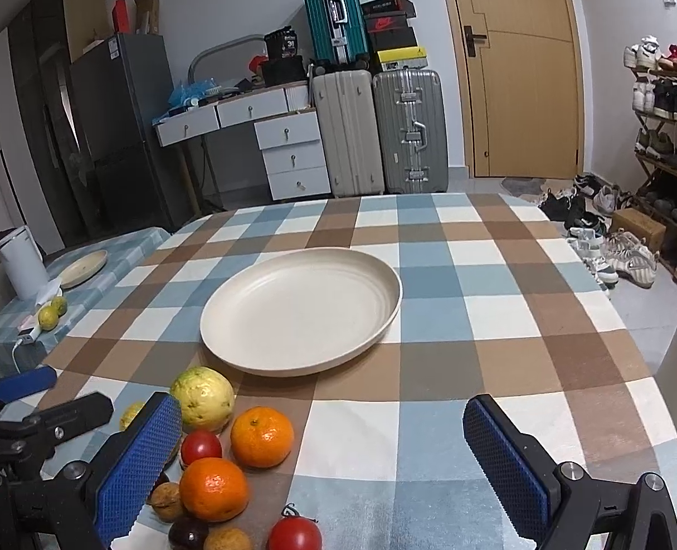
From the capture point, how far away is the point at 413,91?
1521 mm

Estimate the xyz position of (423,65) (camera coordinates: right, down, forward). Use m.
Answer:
(0.467, -1.144, 1.567)

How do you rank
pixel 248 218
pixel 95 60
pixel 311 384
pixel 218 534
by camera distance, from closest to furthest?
pixel 218 534, pixel 311 384, pixel 248 218, pixel 95 60

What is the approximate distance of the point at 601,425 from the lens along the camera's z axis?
0.577ft

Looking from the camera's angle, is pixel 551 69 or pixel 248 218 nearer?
pixel 248 218

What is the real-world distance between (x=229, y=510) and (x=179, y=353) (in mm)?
200

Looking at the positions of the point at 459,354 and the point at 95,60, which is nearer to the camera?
the point at 459,354

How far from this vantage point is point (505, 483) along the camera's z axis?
75 millimetres

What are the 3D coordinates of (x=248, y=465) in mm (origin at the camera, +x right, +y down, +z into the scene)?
(-61, 129, 202)

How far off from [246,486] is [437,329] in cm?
20.9

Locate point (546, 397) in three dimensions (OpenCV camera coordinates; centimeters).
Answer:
(15.9, 8.8, 21.1)

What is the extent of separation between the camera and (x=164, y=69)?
1.874m

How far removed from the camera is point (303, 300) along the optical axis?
14.29 inches

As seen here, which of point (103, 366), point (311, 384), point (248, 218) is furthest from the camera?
point (248, 218)

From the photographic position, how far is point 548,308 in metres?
0.297

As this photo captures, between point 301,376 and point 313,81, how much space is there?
1.709 meters

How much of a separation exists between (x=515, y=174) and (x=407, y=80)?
1161mm

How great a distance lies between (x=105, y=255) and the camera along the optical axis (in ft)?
2.786

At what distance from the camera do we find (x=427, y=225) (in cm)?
49.5

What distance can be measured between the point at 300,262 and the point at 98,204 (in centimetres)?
252.2

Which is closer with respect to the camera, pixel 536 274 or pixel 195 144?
pixel 536 274

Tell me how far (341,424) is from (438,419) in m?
0.069

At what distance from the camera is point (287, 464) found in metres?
0.201
